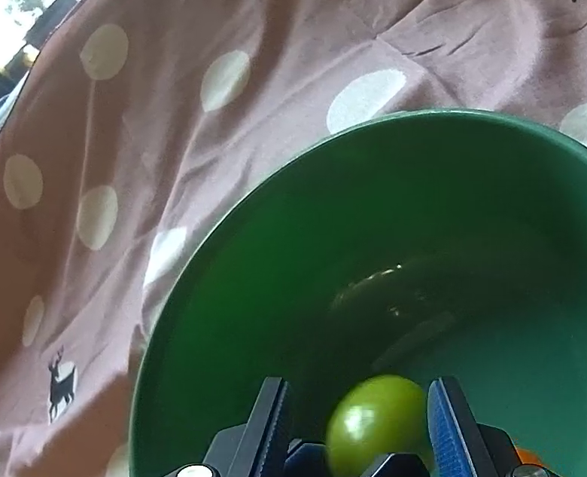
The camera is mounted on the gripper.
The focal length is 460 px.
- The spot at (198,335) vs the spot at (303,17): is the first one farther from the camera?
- No
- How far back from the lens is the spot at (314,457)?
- 5.0 inches
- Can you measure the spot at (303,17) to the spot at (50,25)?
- 39.5 inches
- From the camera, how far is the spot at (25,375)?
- 18.9 inches
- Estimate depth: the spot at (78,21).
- 18.9 inches
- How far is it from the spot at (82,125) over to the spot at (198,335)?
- 15.5 inches
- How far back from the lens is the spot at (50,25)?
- 41.0 inches
